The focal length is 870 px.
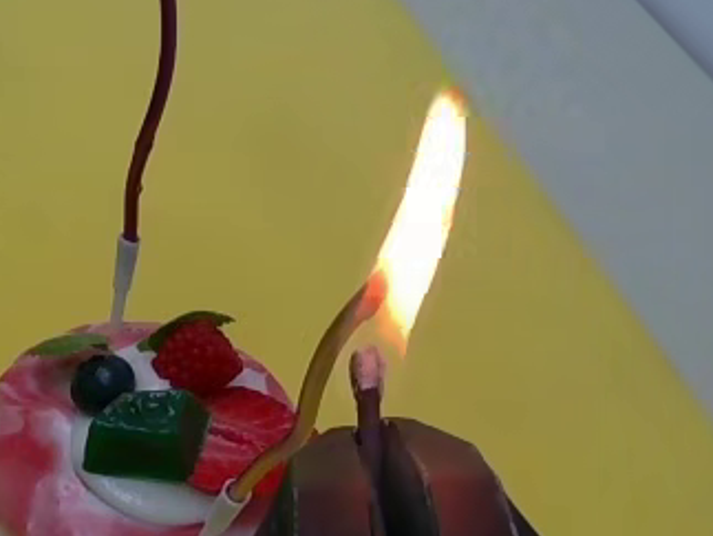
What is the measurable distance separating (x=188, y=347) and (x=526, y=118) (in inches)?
14.95

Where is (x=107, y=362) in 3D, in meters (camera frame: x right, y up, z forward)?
(-0.060, -0.023, 0.204)

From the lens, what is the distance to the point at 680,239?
516 mm

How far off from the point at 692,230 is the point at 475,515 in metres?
0.493

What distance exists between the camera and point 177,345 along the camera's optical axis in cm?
21.1

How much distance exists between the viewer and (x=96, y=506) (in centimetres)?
19.0

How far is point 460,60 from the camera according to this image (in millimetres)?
564

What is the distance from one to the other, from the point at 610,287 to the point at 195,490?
30.8 cm

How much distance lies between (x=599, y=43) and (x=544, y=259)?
28.3cm

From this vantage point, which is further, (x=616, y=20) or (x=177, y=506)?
(x=616, y=20)

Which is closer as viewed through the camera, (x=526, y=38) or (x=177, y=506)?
(x=177, y=506)

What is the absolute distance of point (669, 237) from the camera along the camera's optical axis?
0.514m

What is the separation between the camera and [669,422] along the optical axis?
1.296 ft

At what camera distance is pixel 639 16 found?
28.59 inches

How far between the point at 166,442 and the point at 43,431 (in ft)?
0.112

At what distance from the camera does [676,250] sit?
1.664ft

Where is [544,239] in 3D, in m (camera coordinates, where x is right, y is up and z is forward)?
(0.096, 0.013, 0.458)

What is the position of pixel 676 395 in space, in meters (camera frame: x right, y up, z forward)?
(0.149, -0.061, 0.410)

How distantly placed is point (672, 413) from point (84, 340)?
11.26 inches

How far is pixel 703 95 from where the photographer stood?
0.668m
